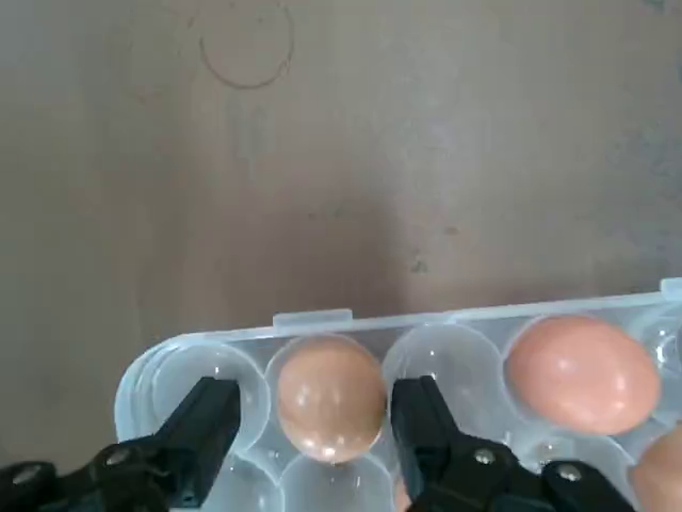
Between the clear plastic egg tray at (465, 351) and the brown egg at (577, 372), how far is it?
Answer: About 4.2 cm.
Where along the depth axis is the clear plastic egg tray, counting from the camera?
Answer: Its depth is about 16.9 cm.
